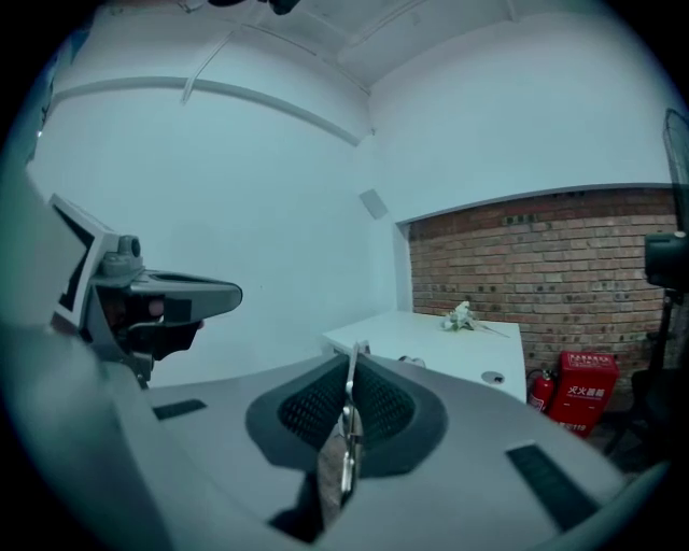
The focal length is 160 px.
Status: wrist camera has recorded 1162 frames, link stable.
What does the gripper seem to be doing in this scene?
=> Holding a shiny metal object
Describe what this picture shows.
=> A fisheye view over a gripper shows a white table with white flowers on it, in a room with white walls, a brick section and red fire safety equipment.
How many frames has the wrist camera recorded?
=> The wrist camera has recorded 1162 frames.
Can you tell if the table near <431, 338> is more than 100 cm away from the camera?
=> nope
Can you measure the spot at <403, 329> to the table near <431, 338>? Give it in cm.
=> 17 cm
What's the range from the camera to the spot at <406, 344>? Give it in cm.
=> 63 cm
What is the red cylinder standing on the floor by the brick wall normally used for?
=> It is normally used for putting out fires.
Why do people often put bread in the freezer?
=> Freezing bread keeps it from going moldy or stale as quickly.
